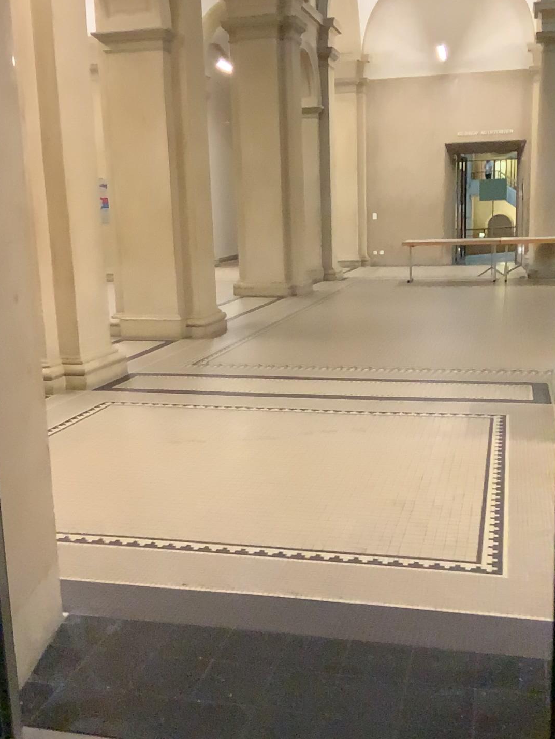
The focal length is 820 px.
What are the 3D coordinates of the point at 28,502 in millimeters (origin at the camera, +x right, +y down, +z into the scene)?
(-784, 419, 2642)

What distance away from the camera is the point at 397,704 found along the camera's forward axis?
2303 mm

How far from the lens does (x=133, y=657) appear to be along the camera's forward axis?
2624 mm

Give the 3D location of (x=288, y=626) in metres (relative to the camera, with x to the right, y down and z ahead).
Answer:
(0.04, 0.86, 2.78)

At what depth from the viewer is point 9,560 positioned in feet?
8.26

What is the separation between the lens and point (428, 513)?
3690 millimetres

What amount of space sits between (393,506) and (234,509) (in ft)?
2.42

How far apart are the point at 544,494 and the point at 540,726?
6.11ft

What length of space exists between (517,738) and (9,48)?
2407 millimetres

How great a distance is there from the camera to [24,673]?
8.28 feet

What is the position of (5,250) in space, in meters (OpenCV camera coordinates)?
(-0.78, -0.34, 2.39)

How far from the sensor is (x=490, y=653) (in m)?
2.53

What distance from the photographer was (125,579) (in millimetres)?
3197

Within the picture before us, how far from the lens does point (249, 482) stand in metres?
4.21

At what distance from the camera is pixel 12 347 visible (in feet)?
8.17
